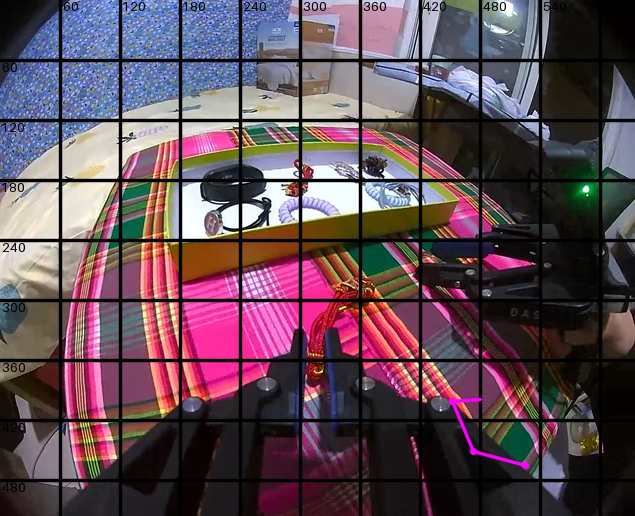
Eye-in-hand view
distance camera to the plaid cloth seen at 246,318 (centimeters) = 14.1
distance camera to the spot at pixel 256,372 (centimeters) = 12.0
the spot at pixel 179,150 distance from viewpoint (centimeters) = 30.0
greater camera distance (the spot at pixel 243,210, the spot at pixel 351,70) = spot at pixel 351,70
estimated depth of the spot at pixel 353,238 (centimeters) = 19.4
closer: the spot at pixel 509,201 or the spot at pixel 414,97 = spot at pixel 509,201
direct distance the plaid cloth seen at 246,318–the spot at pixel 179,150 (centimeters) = 31.6
